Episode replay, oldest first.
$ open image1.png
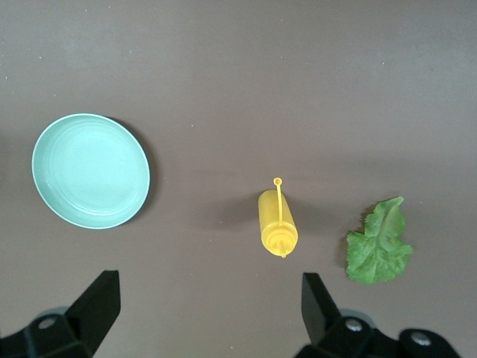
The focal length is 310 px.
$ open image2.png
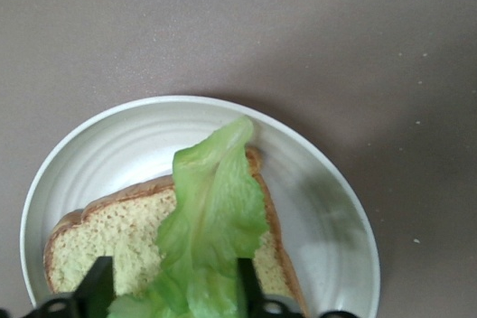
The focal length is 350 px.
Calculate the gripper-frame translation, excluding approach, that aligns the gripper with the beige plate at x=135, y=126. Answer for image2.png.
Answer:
2.4cm left, 6.8cm up
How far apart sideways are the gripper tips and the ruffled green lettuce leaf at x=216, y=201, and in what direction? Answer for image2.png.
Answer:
1.8cm right
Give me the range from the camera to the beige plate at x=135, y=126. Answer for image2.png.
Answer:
19.2cm
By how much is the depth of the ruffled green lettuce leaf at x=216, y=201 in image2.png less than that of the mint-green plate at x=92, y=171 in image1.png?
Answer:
38.1cm
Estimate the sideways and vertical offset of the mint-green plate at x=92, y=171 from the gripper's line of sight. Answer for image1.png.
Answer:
23.0cm left, 0.9cm up
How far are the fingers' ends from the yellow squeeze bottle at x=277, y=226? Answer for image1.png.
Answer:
24.1cm
